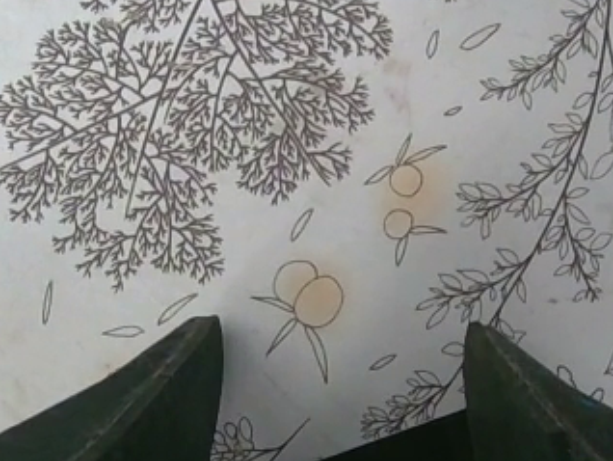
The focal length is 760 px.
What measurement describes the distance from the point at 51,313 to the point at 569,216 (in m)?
0.108

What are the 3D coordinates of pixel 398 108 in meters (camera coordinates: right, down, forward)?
(0.019, -0.025, 0.154)

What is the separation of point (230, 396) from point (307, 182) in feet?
0.152

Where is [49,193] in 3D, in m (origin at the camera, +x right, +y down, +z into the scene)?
(-0.053, -0.007, 0.159)

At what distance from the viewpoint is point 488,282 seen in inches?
5.94

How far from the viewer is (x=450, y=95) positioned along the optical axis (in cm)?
15.3

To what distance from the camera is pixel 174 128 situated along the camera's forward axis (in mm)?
157

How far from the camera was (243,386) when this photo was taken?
0.505ft

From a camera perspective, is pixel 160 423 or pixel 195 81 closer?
pixel 160 423

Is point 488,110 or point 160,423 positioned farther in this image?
point 488,110

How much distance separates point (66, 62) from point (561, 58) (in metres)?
0.102

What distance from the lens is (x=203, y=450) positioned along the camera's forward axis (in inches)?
5.20

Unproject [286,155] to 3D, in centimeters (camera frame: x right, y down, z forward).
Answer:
(-0.4, -1.5, 15.5)

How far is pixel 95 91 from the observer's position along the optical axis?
15.9 cm

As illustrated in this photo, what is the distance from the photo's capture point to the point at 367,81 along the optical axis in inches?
6.08

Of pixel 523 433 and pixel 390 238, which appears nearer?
pixel 523 433

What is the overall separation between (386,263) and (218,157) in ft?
0.133

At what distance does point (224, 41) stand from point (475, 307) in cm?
7.5

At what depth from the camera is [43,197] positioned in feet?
0.521

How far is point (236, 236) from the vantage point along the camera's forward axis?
15.5 cm
